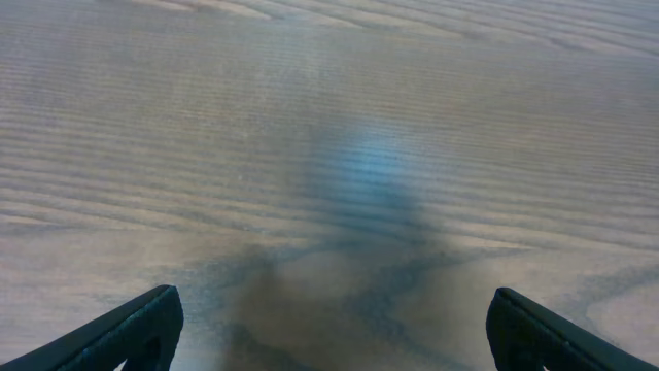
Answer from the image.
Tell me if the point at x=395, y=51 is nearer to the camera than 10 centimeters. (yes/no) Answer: No
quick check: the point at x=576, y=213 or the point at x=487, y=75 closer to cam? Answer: The point at x=576, y=213
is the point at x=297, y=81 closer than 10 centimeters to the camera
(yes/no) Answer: No
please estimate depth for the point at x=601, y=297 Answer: 18.7 centimeters
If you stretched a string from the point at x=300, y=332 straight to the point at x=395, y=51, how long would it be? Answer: 21.3 centimeters
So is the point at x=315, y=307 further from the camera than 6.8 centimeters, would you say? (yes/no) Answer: Yes
